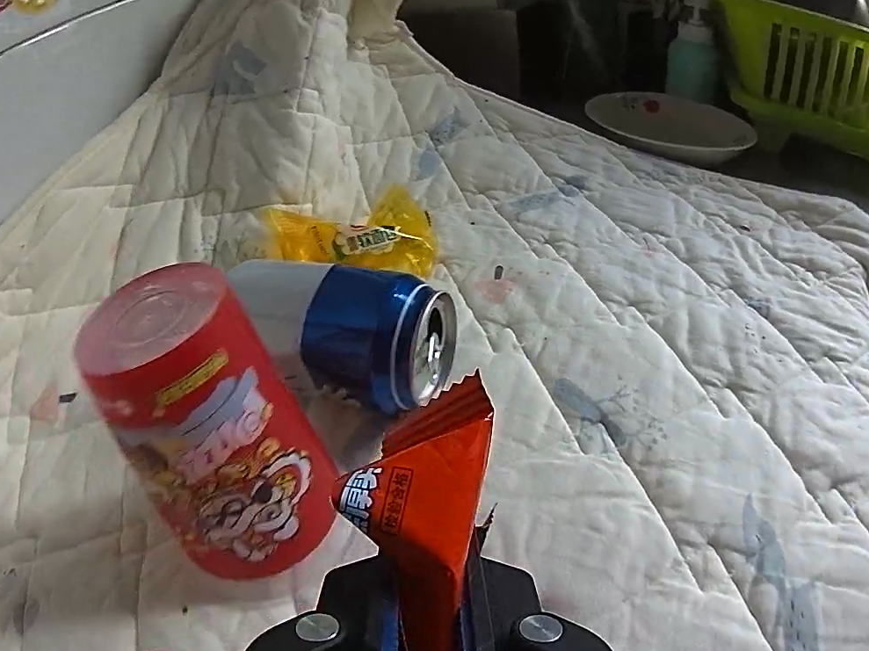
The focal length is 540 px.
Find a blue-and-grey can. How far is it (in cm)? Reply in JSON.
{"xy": [373, 335], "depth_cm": 22.3}
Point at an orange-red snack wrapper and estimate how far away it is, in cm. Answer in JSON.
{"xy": [417, 501], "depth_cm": 9.3}
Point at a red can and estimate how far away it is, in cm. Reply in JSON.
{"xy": [188, 390], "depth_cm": 14.3}
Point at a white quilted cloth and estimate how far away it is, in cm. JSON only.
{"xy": [696, 469], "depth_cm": 22.2}
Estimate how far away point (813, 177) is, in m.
0.433
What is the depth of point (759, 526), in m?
0.197
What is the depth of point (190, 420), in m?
0.147
